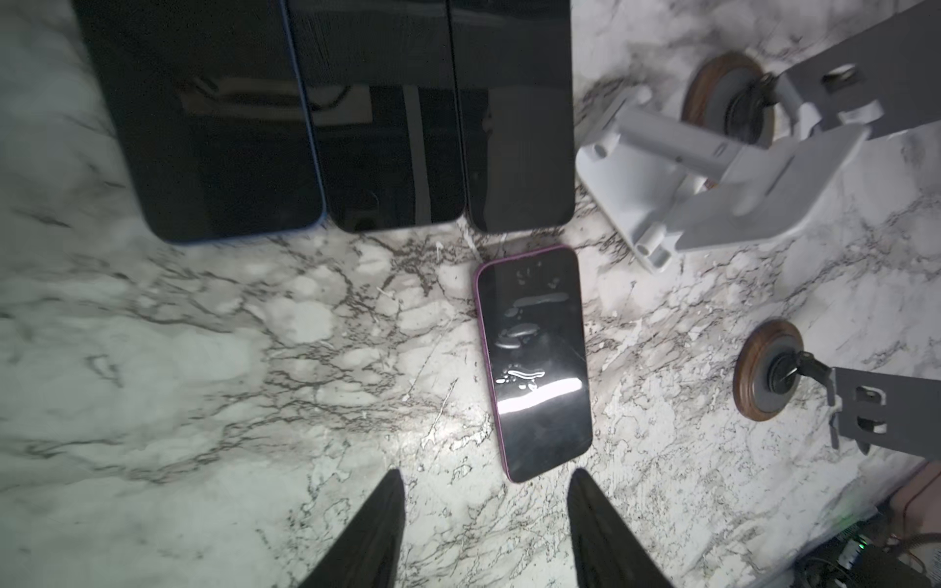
is the black phone at pixel (x=511, y=35) more right than the gripper fingers
Write 1 for yes and 0 for no. -> 1
Next target the white stand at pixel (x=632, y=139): what gripper-frame move gets the fingertips there? Report lengths in m. Answer in a sentence. -> It needs 0.087 m to the right, 0.081 m up and 0.144 m forward.
Check whether the purple-edged phone at pixel (x=527, y=292) sits less than 0.2 m away from the jaw tips. Write 1 for yes and 0 for no. -> 1
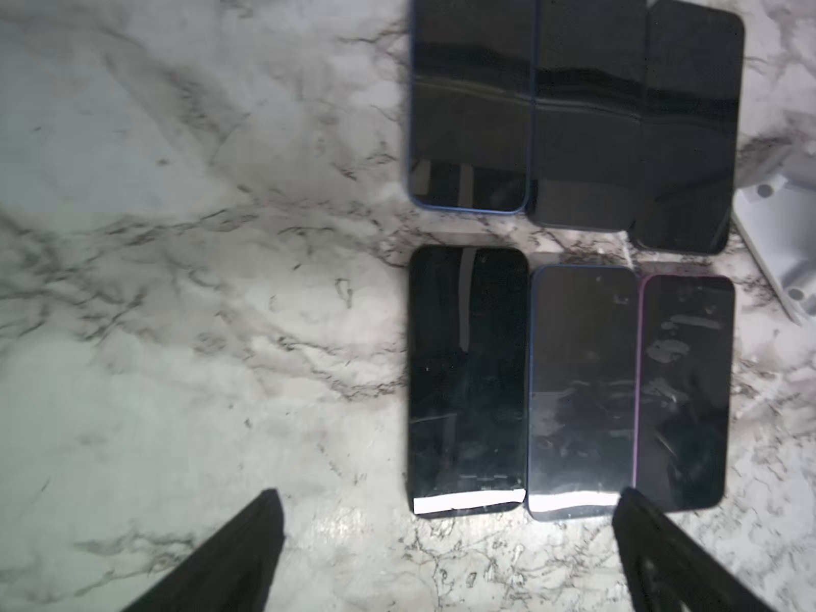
is the dark phone at pixel (x=685, y=304) more right than the gripper fingers
Write 1 for yes and 0 for no. -> 1
